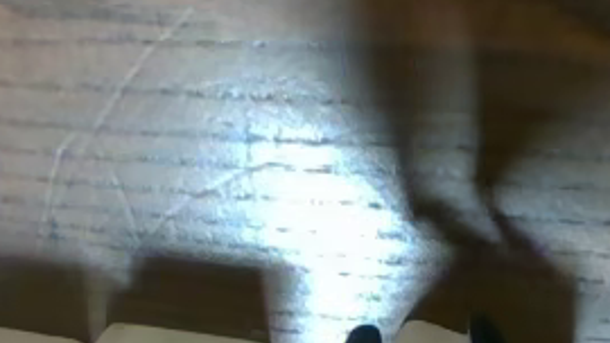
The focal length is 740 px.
the spot at (236,289) observed depth = 5.0 inches.
3D distance between the spot at (604,32) and the spot at (565,152) = 0.7 inches.
line length the spot at (315,23) to the spot at (574,199) = 1.8 inches.
the spot at (554,134) / the spot at (236,289) distance = 2.3 inches.
proximity winner the spot at (604,32) vs the spot at (136,179) = The spot at (604,32).
the spot at (554,134) depth (from camera) = 4.1 inches.
the spot at (315,23) range from camera = 4.1 inches.
camera range to the spot at (565,152) = 4.1 inches.
